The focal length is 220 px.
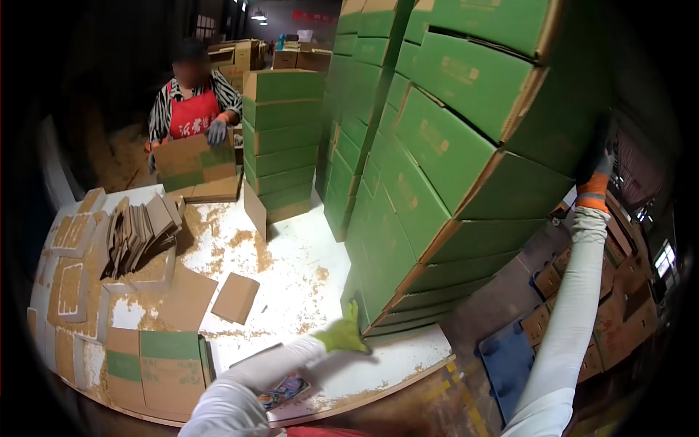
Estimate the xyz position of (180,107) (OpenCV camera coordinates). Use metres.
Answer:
(-0.917, -0.561, 0.843)

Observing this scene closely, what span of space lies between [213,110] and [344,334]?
4.056 ft

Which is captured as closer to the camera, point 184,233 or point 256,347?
point 256,347

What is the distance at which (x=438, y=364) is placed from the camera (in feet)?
2.028

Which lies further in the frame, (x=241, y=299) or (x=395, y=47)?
(x=241, y=299)

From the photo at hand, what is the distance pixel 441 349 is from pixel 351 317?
0.469 metres

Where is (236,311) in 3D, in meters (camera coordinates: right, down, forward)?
(-0.386, 0.338, 0.631)

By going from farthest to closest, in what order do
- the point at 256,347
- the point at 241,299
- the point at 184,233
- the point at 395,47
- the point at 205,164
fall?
1. the point at 205,164
2. the point at 184,233
3. the point at 241,299
4. the point at 256,347
5. the point at 395,47

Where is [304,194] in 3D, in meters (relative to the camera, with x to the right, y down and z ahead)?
(-0.204, -0.077, 0.965)

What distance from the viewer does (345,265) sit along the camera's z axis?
2.928 feet

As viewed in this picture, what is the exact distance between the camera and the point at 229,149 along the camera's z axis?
97.2cm

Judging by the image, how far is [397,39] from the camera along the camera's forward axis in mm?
430

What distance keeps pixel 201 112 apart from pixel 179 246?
2.329ft

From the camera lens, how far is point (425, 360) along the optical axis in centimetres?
63.4

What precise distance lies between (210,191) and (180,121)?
44.2cm

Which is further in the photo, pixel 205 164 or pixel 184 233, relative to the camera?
pixel 205 164

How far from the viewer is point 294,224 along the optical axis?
0.999 meters

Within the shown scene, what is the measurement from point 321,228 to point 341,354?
22.54 inches

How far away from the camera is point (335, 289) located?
2.612 ft

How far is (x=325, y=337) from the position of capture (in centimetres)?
41.9

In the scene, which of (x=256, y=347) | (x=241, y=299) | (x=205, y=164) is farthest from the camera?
(x=205, y=164)

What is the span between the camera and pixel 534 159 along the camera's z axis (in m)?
0.160

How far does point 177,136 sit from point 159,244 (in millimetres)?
631
